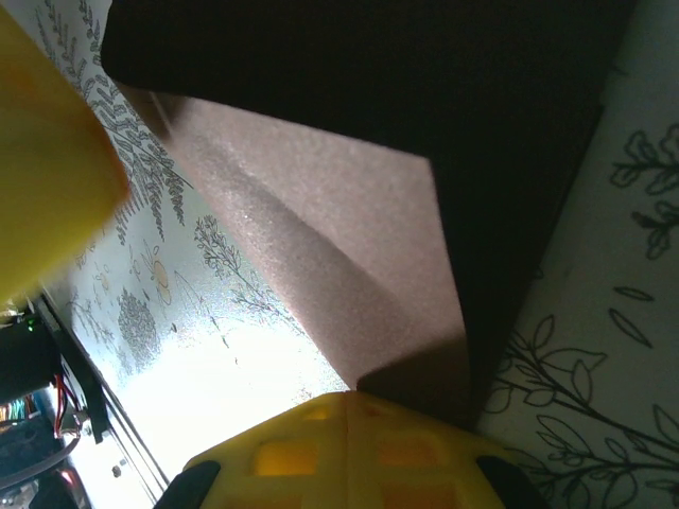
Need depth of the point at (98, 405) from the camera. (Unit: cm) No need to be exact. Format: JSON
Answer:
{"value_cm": 31}
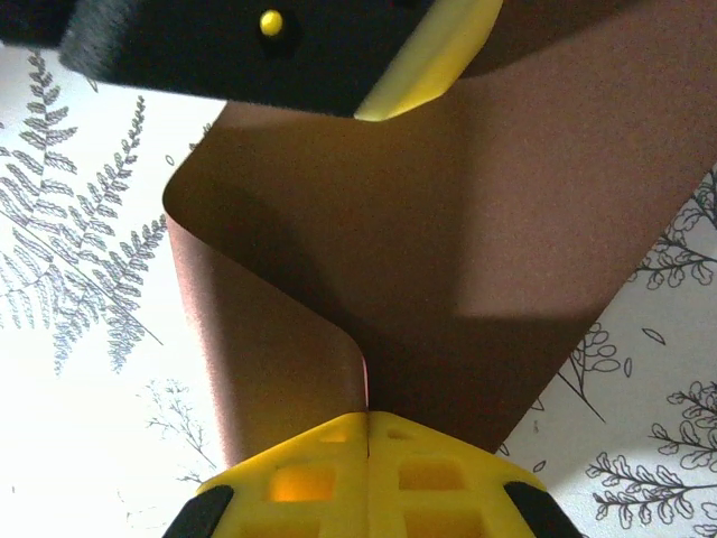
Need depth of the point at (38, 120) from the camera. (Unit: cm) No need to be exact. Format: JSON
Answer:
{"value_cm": 12}
